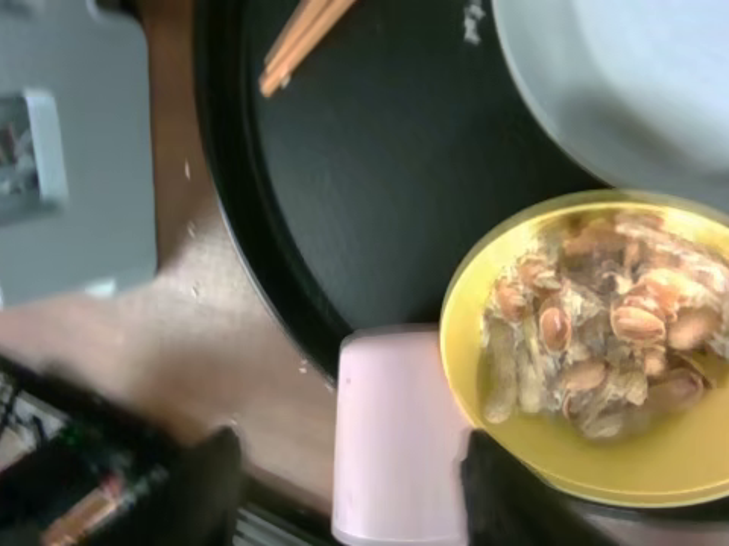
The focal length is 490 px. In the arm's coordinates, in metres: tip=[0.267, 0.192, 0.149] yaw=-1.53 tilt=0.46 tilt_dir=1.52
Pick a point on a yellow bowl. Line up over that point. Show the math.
Yellow bowl: at (708, 449)
Going straight down, the gripper lands at: (484, 260)
Offset right in the image ≈ 0.090 m
Offset up in the image ≈ -0.065 m
Image right, in the arm's axes = (cos(yaw), sin(yaw)) = (cos(-1.53), sin(-1.53)) = (0.041, -0.999)
Image up, in the arm's axes = (-sin(yaw), cos(yaw)) = (0.999, 0.041)
Move = offset right × image right + offset up × image up = 0.090 × (0.041, -0.999) + (-0.065) × (0.999, 0.041) = (-0.061, -0.093) m
Target = tip + move = (0.267, 0.192) + (-0.061, -0.093) = (0.206, 0.099) m
Length of the move = √((-0.061)² + (-0.093)²) = 0.111 m
Lined up to begin with (within 0.02 m)? 0.111 ≥ 0.02, so no
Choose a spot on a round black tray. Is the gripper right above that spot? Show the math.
Round black tray: at (374, 166)
Going straight down, the gripper lands at: (484, 260)
Offset right in the image ≈ -0.064 m
Offset up in the image ≈ 0.026 m
Image right, in the arm's axes = (cos(yaw), sin(yaw)) = (cos(-1.53), sin(-1.53)) = (0.041, -0.999)
Image up, in the arm's axes = (-sin(yaw), cos(yaw)) = (0.999, 0.041)
Move = offset right × image right + offset up × image up = -0.064 × (0.041, -0.999) + 0.026 × (0.999, 0.041) = (0.023, 0.065) m
Target = tip + move = (0.267, 0.192) + (0.023, 0.065) = (0.290, 0.257) m
Length of the move = √(0.023² + 0.065²) = 0.069 m
Lined up (within 0.02 m)? 0.069 ≥ 0.02, so no
